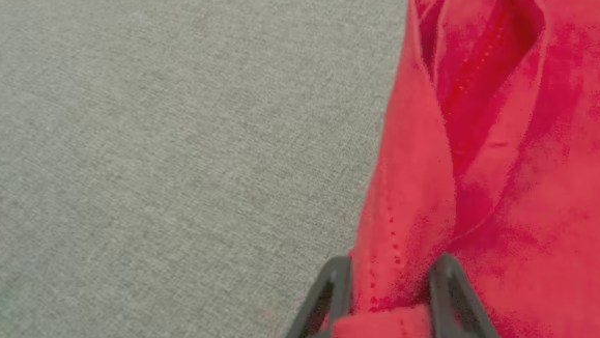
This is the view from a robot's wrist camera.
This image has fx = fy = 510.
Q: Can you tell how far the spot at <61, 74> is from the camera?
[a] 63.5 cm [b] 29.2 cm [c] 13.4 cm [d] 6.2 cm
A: [b]
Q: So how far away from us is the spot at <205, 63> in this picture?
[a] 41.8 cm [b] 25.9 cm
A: [b]
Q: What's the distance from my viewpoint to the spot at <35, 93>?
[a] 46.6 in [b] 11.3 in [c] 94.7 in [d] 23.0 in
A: [b]
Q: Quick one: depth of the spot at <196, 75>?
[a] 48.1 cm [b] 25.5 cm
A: [b]
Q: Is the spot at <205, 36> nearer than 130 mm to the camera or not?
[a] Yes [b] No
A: [b]
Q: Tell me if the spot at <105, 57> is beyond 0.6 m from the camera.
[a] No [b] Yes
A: [a]
